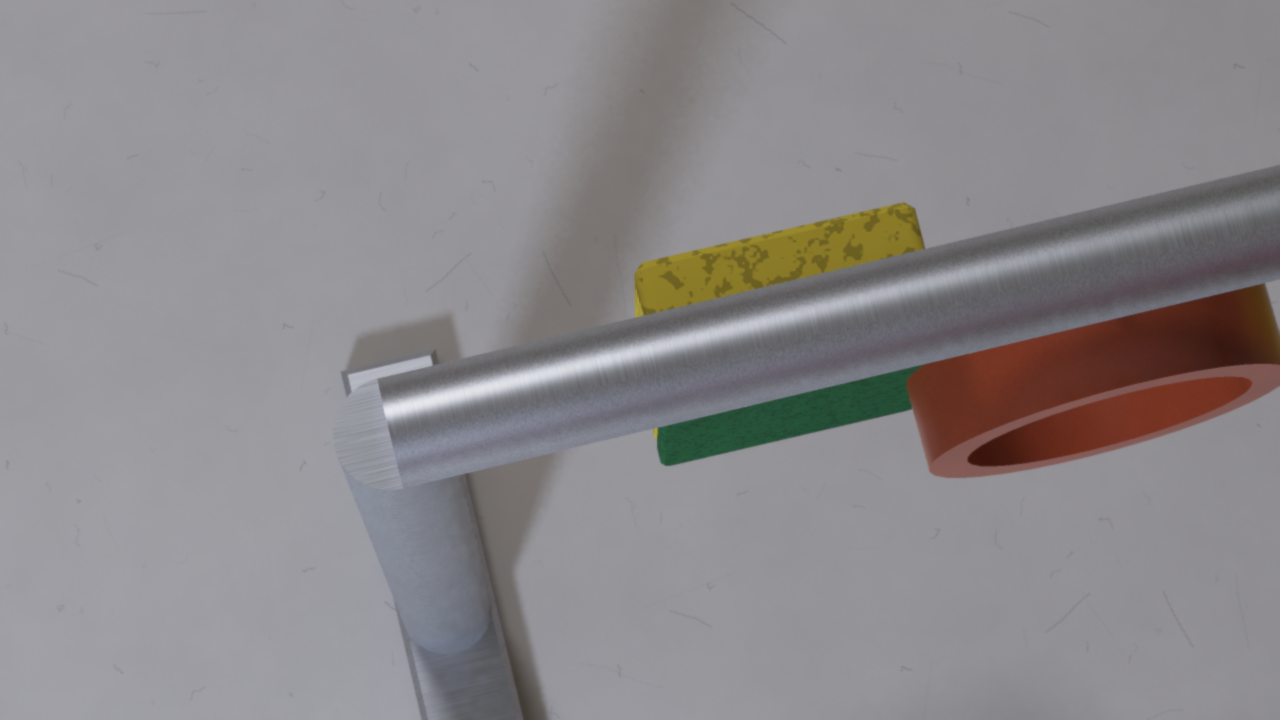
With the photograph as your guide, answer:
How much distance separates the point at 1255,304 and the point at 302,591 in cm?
35.5

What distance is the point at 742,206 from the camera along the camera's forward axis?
4.332ft

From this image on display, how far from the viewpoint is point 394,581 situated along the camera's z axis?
1.157 metres

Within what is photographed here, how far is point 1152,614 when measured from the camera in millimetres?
1294

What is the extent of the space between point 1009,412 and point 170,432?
0.348 m

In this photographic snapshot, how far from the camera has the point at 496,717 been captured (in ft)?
4.185

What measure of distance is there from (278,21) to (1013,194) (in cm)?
23.8

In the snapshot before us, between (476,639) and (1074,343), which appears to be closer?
(1074,343)

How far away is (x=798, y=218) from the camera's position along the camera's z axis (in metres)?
1.320

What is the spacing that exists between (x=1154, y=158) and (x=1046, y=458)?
225mm

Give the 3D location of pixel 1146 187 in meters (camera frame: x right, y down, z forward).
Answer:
(0.159, -0.054, 1.321)

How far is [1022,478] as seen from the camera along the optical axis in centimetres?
130.3

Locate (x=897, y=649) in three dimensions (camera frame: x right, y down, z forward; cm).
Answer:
(7.9, 8.9, 129.2)

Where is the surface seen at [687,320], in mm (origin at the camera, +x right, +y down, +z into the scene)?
(11, -9, 997)

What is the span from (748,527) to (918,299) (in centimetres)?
31.2

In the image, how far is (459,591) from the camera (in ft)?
3.862

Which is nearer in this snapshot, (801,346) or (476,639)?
(801,346)

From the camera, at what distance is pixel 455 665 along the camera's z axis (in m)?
1.279

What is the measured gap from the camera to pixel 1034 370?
104.9cm
